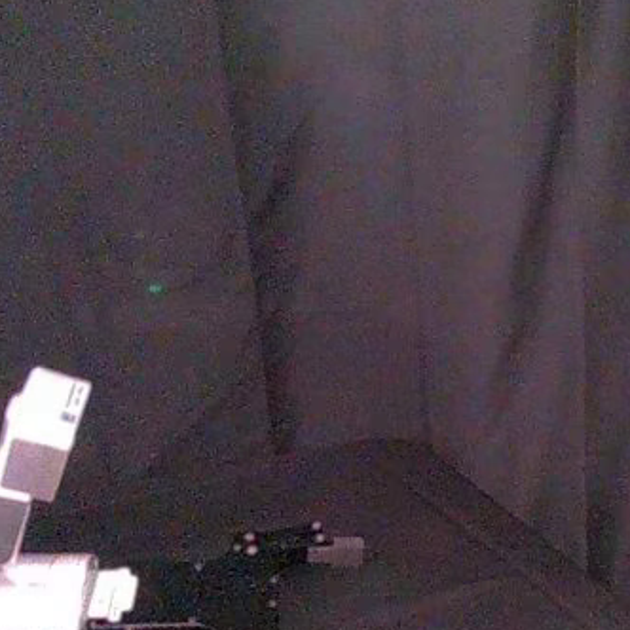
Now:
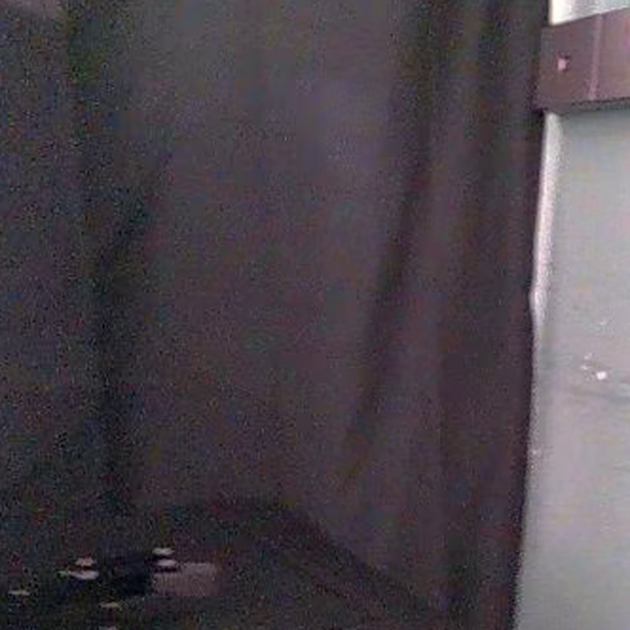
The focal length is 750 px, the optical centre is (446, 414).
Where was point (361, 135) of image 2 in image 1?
[502, 70]
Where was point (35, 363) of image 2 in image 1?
[200, 318]
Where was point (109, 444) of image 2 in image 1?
[268, 390]
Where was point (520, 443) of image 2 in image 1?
out of view
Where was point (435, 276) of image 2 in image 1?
[580, 214]
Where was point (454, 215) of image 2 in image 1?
[601, 149]
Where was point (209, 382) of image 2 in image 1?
[357, 329]
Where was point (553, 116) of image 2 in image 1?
out of view
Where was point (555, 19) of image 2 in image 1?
out of view
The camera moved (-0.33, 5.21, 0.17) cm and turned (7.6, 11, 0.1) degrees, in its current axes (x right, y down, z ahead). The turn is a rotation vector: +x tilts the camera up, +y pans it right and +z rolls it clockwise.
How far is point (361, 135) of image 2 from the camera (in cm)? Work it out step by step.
In image 1: (502, 70)
Lens distortion: small
Corrected for the turn = (502, 70) rotated by (-7.6, -11, -0.1) degrees = (358, 183)
Parallax in y = 183 - 135 = 48 px
Pixels from centre = 183 - 414 = -231 px
Depth = (focal length × move down - pixels from centre × move ahead) / parallax = (750 × 5.21 - (-231) × 0.17) / 48 = (3907.5 - (-39.27)) / 48 = 3946.77 / 48 = 82.2 cm
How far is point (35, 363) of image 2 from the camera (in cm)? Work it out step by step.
In image 1: (200, 318)
Lens distortion: small
Corrected for the turn = (200, 318) rotated by (-7.6, -11, -0.1) degrees = (30, 415)
Parallax in y = 415 - 363 = 52 px
Pixels from centre = 415 - 414 = 1 px
Depth = (focal length × move down - pixels from centre × move ahead) / parallax = (750 × 5.21 - 1 × 0.17) / 52 = (3907.5 - 0.17) / 52 = 3907.33 / 52 = 75.1 cm
